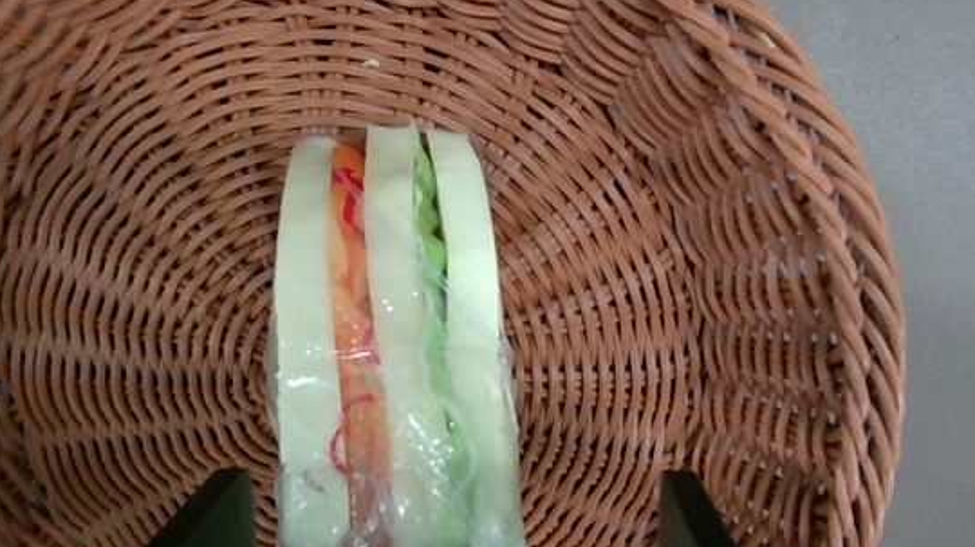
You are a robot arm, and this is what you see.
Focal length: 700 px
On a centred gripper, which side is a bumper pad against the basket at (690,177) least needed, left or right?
left

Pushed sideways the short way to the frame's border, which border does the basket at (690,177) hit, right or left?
right

